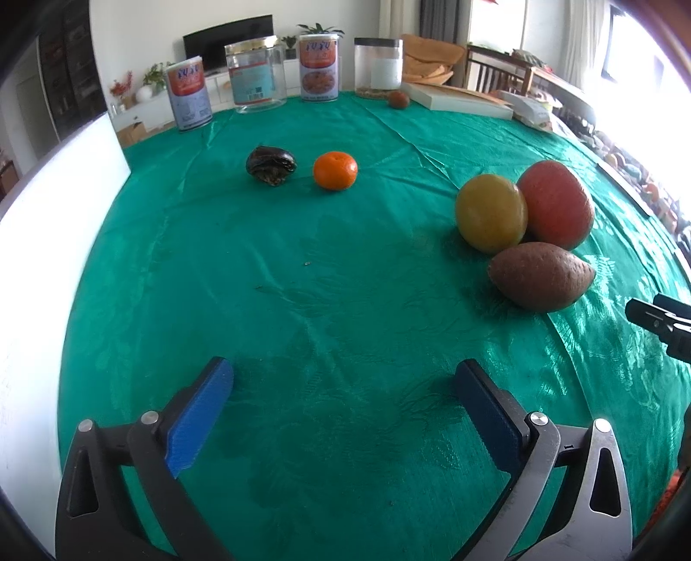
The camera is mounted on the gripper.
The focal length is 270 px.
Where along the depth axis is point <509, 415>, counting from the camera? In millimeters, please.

Approximately 67mm.

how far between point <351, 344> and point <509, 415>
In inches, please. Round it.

Approximately 3in.

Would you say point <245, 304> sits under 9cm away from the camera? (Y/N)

N.

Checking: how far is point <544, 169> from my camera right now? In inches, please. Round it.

Approximately 5in.

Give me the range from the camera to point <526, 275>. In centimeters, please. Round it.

Approximately 11cm.

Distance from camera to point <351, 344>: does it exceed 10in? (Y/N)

N.

